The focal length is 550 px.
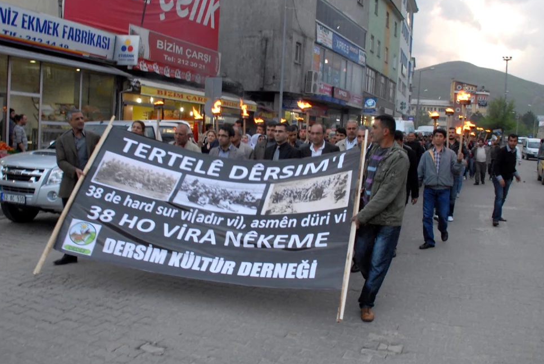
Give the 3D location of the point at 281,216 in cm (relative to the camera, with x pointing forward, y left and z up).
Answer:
(555, -9, -35)

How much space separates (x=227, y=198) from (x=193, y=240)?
22.6 inches

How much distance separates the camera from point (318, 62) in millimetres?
31865

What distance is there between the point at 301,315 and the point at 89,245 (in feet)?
7.63

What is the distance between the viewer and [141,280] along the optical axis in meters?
6.04

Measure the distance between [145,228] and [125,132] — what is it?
1.20 m

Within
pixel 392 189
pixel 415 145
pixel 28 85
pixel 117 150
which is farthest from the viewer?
pixel 28 85

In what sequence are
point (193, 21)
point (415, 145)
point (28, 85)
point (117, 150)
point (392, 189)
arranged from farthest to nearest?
1. point (193, 21)
2. point (28, 85)
3. point (415, 145)
4. point (117, 150)
5. point (392, 189)

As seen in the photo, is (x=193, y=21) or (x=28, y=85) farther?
(x=193, y=21)

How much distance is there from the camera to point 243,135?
1314 centimetres

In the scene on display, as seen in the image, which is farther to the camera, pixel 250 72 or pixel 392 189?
pixel 250 72

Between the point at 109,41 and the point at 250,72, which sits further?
the point at 250,72

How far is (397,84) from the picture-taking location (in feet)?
181

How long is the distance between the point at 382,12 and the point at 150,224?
143 feet

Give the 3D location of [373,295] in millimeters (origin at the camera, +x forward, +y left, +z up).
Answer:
(5226, -953, -1071)

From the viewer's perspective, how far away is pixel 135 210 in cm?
581

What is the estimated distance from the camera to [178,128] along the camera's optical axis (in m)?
7.21

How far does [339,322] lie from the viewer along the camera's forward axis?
200 inches

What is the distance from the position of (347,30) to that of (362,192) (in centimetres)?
3273

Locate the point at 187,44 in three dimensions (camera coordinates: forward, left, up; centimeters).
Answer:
(2112, 329, 537)

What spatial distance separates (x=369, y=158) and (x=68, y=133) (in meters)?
3.61

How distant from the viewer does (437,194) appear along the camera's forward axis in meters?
9.04

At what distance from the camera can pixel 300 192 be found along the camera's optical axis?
18.3ft
